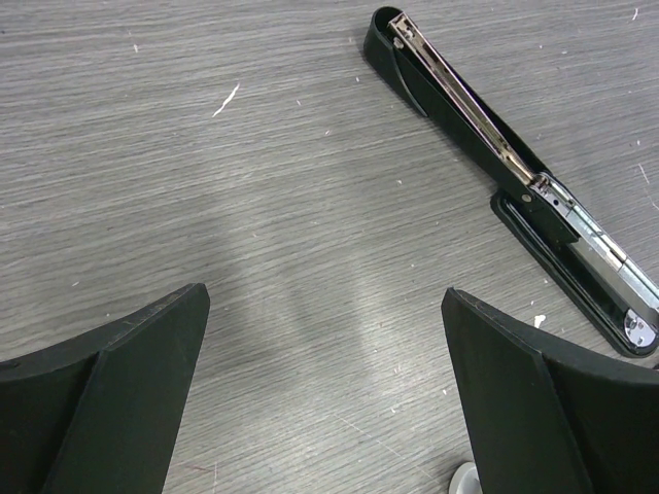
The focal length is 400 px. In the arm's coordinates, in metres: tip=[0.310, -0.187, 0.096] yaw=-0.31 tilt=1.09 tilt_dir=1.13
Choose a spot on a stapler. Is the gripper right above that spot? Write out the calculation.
Stapler: at (604, 283)
Where the gripper would land: (289, 305)
Error right in the picture ≈ 0.198 m
Error up in the picture ≈ 0.016 m
Picture right, in the arm's axes = (cos(yaw), sin(yaw)) = (cos(-0.31), sin(-0.31)) = (0.952, -0.305)
Picture up, in the arm's axes = (-sin(yaw), cos(yaw)) = (0.305, 0.952)
Move = error right * picture right + error up * picture up = 0.198 * (0.952, -0.305) + 0.016 * (0.305, 0.952) = (0.193, -0.045) m
Goal = tip + move = (0.310, -0.187) + (0.193, -0.045) = (0.503, -0.232) m
Length of the move = sqrt(0.193^2 + (-0.045)^2) = 0.198 m
Lined up (within 0.02 m)? 0.198 >= 0.02, so no
